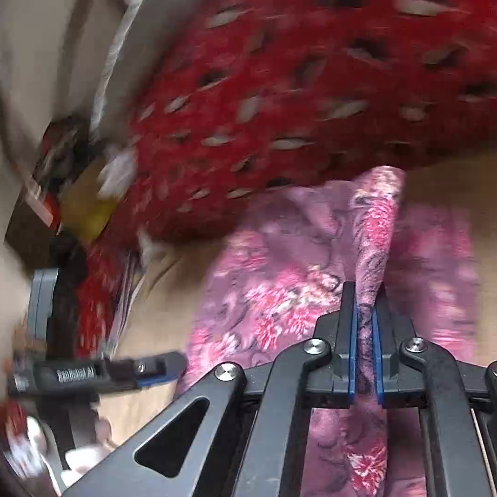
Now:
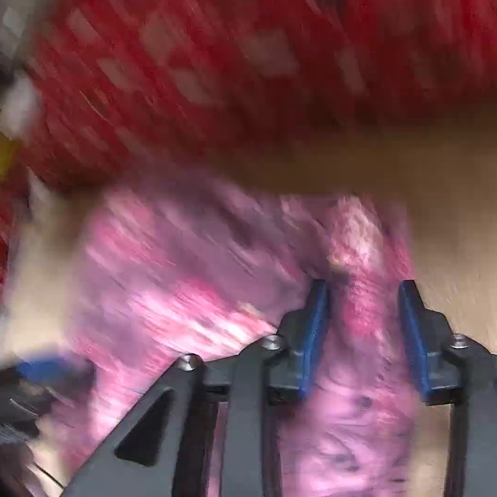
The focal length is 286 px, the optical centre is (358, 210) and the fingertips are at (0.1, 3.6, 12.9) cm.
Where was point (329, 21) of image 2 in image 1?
[376, 67]
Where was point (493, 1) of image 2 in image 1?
out of view
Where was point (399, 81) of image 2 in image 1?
[447, 104]
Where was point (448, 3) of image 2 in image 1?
[466, 29]
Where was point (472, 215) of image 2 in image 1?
out of view
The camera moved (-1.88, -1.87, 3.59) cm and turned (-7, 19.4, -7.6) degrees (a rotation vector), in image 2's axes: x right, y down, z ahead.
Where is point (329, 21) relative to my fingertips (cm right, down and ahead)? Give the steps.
Same point in image 1: (376, 67)
Lens distortion: too large to triangulate
Estimated depth ≈ 17.3 cm
Right of the camera ≈ -2.1 cm
Down from the camera ≈ -13.8 cm
From the fingertips = (right, down, depth) - fingertips = (-2.1, -13.8, 17.3) - (0.1, 3.6, 12.9) = (-2.2, -17.4, 4.4) cm
Between the fingers? no
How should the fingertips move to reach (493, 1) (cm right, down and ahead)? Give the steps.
Same point in image 1: out of view, so can't triangulate
Estimated depth ≈ 14.6 cm
Right of the camera ≈ 9.7 cm
Down from the camera ≈ -15.0 cm
From the fingertips = (right, down, depth) - fingertips = (9.7, -15.0, 14.6) - (0.1, 3.6, 12.9) = (9.6, -18.6, 1.7) cm
Between the fingers? no
